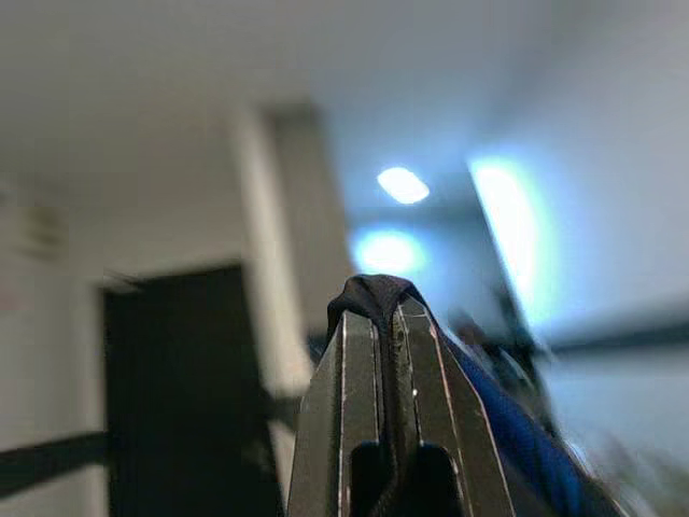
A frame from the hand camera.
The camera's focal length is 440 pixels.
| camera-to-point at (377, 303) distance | 9 centimeters. |
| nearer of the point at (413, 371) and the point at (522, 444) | The point at (413, 371). |
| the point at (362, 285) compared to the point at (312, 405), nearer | The point at (312, 405). |
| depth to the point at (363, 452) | 6 centimeters. |
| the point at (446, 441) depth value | 6 centimeters. |
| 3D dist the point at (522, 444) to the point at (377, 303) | 5 centimeters. |
